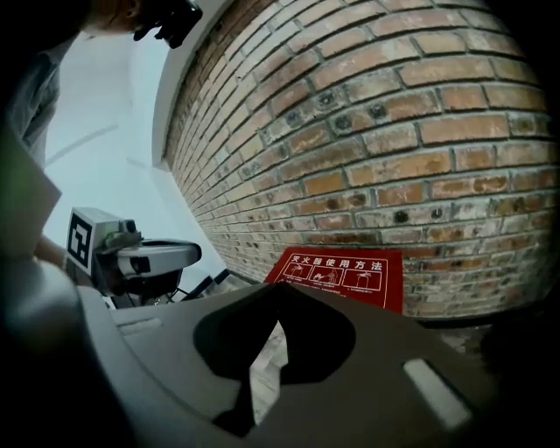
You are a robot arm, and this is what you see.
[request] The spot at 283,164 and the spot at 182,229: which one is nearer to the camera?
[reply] spot at 283,164
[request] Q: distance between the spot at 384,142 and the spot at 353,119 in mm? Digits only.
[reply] 79
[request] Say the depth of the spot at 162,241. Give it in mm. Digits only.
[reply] 166
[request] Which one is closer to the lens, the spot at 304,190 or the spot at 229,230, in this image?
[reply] spot at 304,190
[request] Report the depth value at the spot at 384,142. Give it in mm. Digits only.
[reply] 204
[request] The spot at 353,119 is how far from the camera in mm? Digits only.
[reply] 216
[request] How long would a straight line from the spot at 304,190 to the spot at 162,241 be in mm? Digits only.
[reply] 352
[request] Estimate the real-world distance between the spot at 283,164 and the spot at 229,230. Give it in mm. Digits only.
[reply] 614
